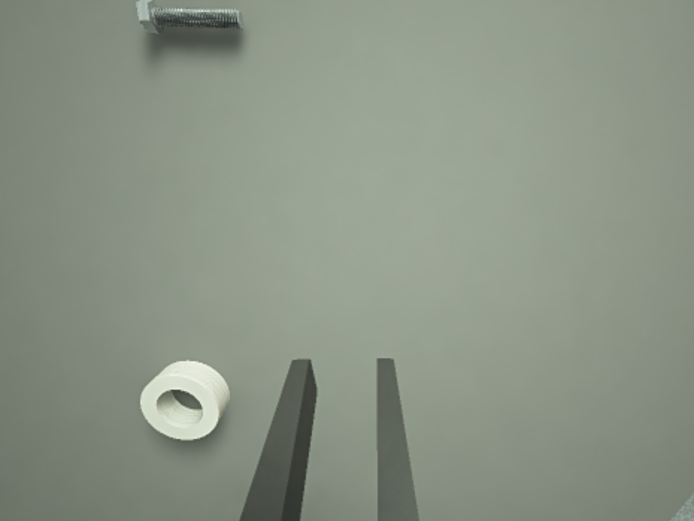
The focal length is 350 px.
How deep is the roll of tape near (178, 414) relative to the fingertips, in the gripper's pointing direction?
0.072 m
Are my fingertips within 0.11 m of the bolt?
no
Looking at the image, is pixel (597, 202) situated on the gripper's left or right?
right
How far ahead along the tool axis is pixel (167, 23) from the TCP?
0.165 m
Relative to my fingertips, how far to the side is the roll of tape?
left: 0.138 m
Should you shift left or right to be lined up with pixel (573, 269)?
right
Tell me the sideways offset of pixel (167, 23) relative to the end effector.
left: 0.096 m
